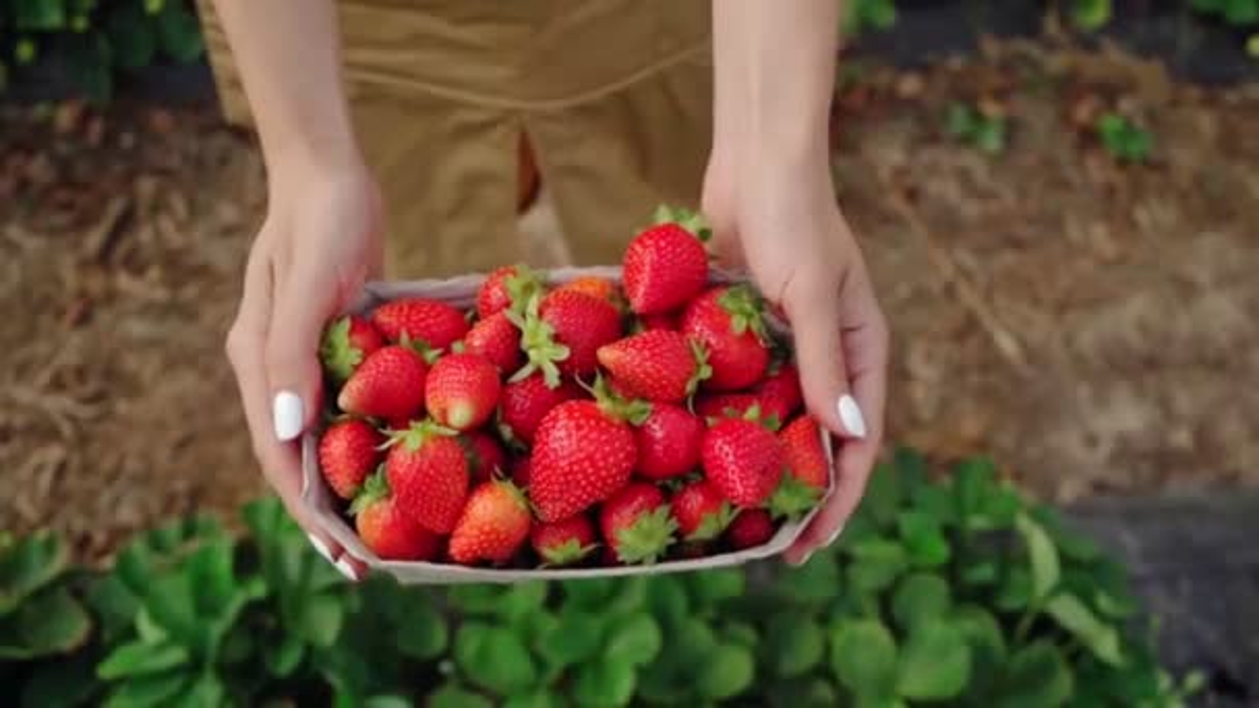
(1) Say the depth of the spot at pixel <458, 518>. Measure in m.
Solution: 0.838 meters
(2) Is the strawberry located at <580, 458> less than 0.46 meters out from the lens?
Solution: No
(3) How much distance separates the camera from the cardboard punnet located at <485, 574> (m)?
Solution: 0.829 meters
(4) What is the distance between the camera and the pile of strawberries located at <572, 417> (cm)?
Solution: 83.4 centimeters
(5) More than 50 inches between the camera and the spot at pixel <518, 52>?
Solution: No
